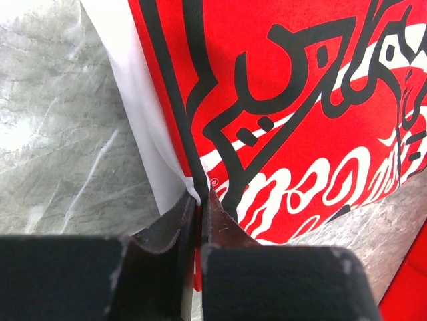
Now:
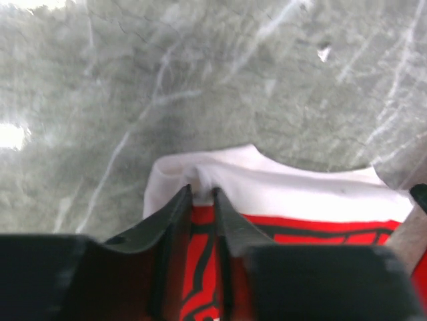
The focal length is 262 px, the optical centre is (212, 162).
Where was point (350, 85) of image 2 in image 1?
hidden
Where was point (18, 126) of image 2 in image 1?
out of view
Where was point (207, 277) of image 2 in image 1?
hidden
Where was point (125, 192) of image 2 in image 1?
[109, 200]
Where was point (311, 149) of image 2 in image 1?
hidden
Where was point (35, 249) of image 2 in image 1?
on the gripper
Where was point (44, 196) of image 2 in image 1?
[9, 204]
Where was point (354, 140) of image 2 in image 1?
hidden
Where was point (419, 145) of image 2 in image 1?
hidden
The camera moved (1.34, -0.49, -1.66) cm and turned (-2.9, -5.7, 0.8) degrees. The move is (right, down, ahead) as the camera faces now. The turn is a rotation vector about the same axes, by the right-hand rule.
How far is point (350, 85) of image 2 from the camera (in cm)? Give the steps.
Match in image 1: hidden, so can't triangulate
Depth ≈ 20.1 cm
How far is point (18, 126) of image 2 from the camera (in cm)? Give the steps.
Match in image 1: out of view, so can't triangulate
Depth ≈ 12.2 cm
